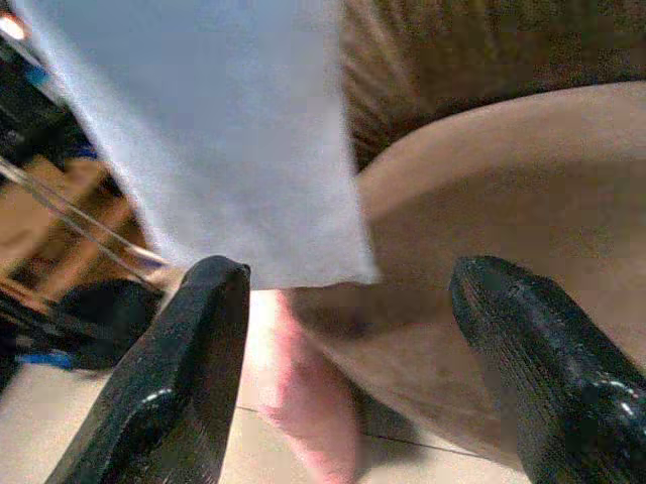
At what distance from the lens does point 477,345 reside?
0.089m

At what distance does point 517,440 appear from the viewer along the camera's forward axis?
0.074 m

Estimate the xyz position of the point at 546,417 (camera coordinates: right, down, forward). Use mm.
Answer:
(36, 28, 65)

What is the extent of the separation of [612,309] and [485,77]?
17.11 inches

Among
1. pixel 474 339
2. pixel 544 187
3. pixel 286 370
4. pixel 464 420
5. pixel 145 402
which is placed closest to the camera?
pixel 145 402

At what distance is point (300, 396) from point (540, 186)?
425mm

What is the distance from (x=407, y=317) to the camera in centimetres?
47.5

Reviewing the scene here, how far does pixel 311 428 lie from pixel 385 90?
1.859ft

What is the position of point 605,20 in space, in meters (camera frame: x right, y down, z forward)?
(0.370, -0.288, 0.535)

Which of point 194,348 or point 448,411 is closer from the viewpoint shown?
point 194,348

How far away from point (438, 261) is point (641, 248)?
0.635 feet

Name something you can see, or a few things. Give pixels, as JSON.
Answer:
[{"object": "hanging pillow", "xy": [222, 131]}]

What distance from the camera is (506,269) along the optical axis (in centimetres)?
8.7

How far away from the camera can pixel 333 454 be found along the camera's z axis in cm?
67.0

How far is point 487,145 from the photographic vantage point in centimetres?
60.6

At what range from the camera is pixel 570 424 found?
6.1 centimetres

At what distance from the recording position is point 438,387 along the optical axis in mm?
427
